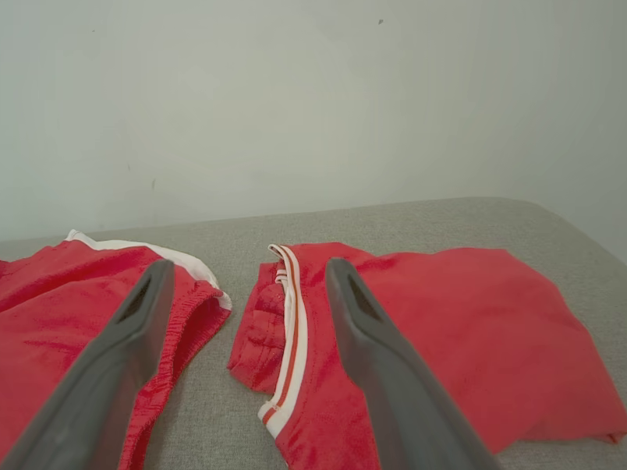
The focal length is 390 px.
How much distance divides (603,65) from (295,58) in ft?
1.443

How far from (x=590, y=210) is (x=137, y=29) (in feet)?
2.560

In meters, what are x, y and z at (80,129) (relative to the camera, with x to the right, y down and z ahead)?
(-0.361, -0.165, 0.553)

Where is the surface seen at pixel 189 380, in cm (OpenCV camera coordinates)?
(-8.2, 9.8, 25.0)

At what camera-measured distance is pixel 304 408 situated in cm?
22.3

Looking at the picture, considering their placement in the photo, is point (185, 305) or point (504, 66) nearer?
point (185, 305)

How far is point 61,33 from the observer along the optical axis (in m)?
0.488

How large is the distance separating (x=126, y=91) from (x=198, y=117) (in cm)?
11.2

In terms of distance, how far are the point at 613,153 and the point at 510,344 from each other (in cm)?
57.4

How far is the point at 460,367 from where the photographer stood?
23.6cm

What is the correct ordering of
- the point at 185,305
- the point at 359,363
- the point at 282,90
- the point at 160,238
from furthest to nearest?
the point at 282,90, the point at 160,238, the point at 185,305, the point at 359,363

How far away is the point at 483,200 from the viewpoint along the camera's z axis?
1.565 feet

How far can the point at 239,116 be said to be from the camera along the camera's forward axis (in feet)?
1.862

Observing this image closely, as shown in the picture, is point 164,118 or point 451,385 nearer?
point 451,385

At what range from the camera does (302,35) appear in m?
0.523

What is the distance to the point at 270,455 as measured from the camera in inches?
8.29

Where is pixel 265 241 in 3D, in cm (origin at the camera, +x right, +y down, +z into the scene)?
(-5.1, 0.7, 41.1)

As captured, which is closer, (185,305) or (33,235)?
(185,305)

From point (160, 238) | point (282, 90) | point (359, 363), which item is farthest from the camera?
point (282, 90)

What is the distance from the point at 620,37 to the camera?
564 millimetres

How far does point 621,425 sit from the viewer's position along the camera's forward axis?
22.3cm

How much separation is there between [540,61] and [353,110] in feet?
0.874

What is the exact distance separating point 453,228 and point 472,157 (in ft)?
0.874
